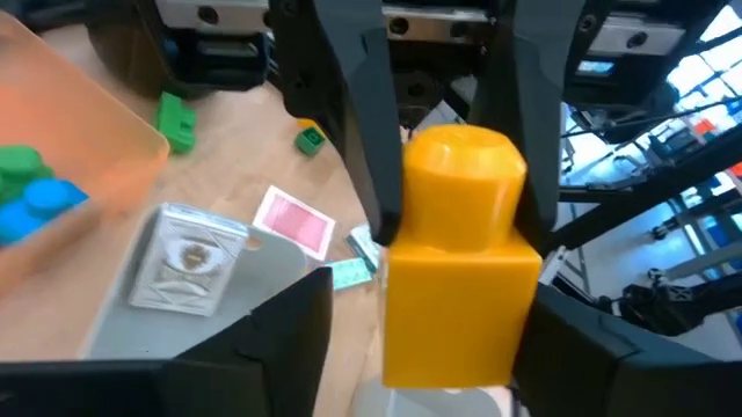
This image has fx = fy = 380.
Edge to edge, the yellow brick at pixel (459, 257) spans 3.1 centimeters.
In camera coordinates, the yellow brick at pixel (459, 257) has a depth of 7.6 centimeters.
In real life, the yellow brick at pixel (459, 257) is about 6.1 centimeters long.
